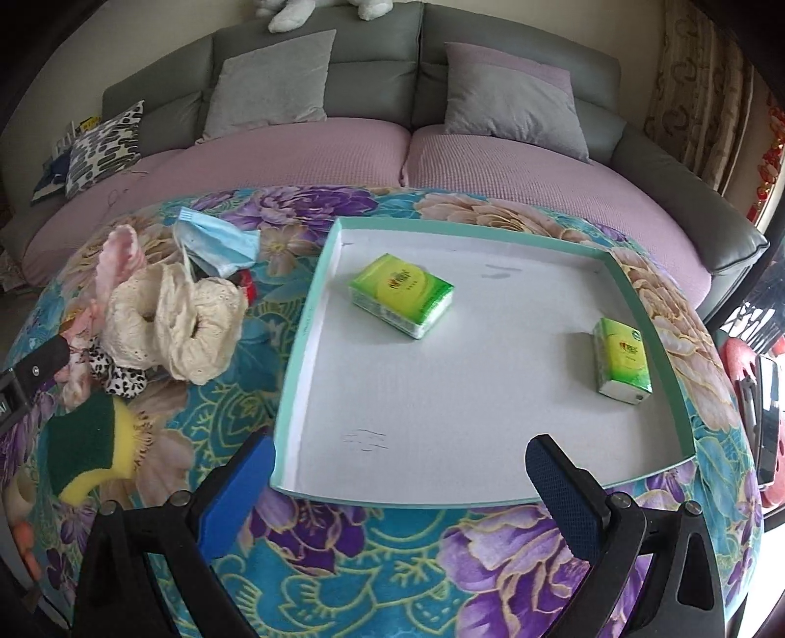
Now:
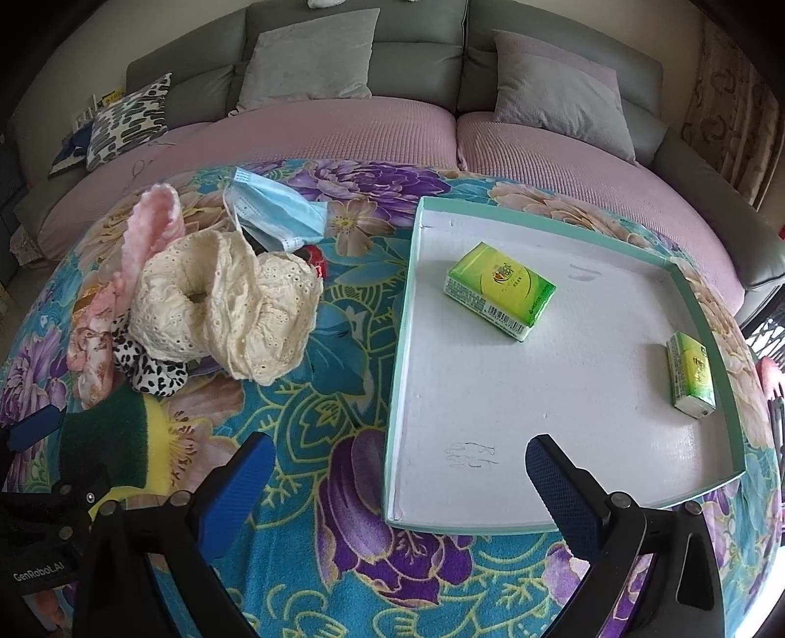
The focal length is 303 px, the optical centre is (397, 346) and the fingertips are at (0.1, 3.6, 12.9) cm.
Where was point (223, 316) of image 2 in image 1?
[165, 331]
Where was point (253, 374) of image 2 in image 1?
[190, 376]
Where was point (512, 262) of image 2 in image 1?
[411, 268]
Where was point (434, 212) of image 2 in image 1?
[352, 230]
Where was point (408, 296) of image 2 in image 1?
[310, 308]
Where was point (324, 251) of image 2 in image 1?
[257, 273]
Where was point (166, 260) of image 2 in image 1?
[128, 288]
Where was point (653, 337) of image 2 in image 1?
[576, 326]
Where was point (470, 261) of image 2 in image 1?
[371, 271]
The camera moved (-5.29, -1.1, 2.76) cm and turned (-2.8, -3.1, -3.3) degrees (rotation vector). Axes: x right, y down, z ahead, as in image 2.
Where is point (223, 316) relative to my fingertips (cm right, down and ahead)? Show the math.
In image 1: (165, 331)
Lens distortion: too large to triangulate
Estimated depth ≈ 12.7 cm
Right of the camera ≈ -8.3 cm
Down from the camera ≈ -1.4 cm
From the fingertips = (right, down, depth) - fingertips = (-8.3, -1.4, 12.7) - (0.1, 3.6, 12.9) = (-8.4, -5.0, -0.2) cm
Between the fingers? no
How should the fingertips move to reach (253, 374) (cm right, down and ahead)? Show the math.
In image 1: (190, 376)
Lens distortion: too large to triangulate
Estimated depth ≈ 14.2 cm
Right of the camera ≈ -7.4 cm
Down from the camera ≈ 1.4 cm
From the fingertips = (right, down, depth) - fingertips = (-7.4, 1.4, 14.2) - (0.1, 3.6, 12.9) = (-7.5, -2.2, 1.3) cm
Between the fingers? no
